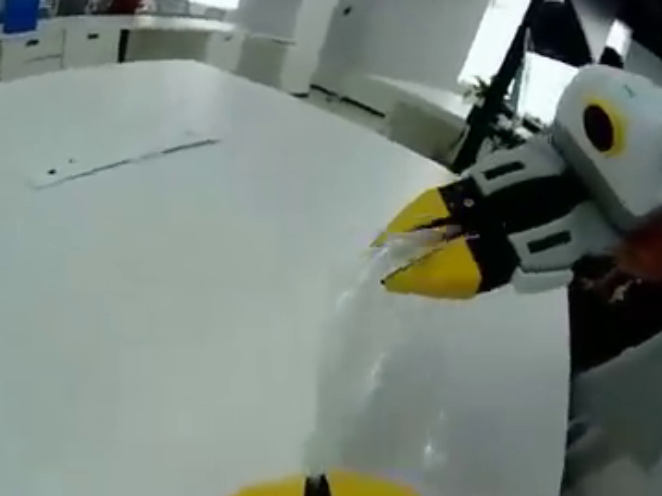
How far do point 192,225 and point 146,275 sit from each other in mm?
93

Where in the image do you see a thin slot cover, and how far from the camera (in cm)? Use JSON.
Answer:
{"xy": [124, 159], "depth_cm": 45.0}

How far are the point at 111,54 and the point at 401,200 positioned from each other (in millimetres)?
2253

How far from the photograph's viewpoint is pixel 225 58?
2.833 meters

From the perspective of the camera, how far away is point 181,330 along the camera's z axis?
0.269m

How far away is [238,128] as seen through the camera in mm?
671

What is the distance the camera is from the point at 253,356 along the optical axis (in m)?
0.272

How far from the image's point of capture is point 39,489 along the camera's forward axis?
0.447ft

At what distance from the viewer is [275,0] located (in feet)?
12.223

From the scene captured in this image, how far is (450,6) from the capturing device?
3901 millimetres

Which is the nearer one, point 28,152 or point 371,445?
point 371,445

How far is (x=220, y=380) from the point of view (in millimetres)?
245

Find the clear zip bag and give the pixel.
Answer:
[419, 384]

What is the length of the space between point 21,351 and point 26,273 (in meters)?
0.085

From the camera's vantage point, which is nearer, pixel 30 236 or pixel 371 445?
pixel 371 445

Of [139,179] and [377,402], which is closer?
[377,402]

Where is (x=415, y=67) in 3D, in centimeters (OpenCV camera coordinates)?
(105.0, -224.2, 438.3)

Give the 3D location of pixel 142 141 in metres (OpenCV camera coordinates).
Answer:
(-0.269, -0.163, 0.510)

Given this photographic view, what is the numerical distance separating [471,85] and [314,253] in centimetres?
451.6
